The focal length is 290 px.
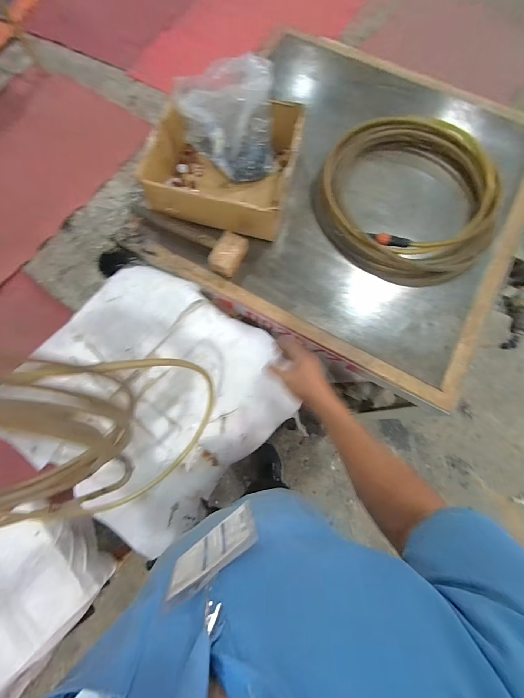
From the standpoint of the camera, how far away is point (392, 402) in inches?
42.27

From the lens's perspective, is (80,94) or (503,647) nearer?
(503,647)

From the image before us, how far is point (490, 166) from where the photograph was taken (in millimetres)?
678

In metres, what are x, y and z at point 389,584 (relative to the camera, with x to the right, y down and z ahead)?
(0.088, 0.164, 0.204)

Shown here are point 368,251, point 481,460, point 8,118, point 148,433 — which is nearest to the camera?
point 148,433

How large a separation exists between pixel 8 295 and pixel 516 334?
2.071 metres

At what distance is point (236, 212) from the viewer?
679 mm

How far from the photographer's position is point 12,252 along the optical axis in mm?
1751

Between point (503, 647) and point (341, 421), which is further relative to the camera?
point (341, 421)

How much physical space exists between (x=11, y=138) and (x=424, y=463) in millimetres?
2720

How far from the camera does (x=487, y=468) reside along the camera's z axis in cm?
123.9

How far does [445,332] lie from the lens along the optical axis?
65.7 cm

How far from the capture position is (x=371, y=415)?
4.292 feet

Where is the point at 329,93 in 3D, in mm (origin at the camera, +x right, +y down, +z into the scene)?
(217, -829, 952)

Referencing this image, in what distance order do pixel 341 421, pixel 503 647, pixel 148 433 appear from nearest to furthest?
1. pixel 503 647
2. pixel 341 421
3. pixel 148 433

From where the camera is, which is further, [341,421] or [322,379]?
[322,379]

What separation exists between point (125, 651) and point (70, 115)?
239.7 cm

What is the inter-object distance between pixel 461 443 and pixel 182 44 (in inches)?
95.92

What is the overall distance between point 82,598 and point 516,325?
1238 millimetres

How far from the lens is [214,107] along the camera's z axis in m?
0.627

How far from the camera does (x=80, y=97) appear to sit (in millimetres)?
1695

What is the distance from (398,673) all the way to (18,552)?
91.0cm

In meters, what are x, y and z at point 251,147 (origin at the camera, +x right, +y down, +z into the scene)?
(-0.024, -0.478, 0.696)
